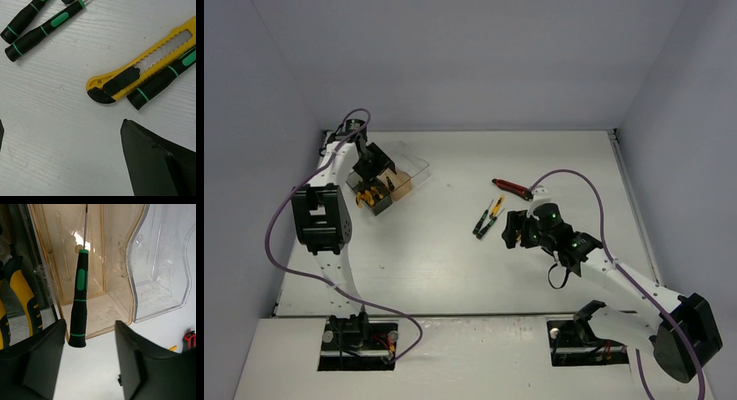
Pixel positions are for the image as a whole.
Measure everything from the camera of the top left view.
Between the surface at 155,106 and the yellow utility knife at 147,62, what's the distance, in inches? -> 1.7 inches
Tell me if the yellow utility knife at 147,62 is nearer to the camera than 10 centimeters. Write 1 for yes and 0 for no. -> 0
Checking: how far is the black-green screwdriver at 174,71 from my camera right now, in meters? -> 0.227 meters
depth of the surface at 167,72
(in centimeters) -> 22.8 centimeters
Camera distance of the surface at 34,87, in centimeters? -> 25.4 centimeters
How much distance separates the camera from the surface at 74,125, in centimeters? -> 24.9 centimeters
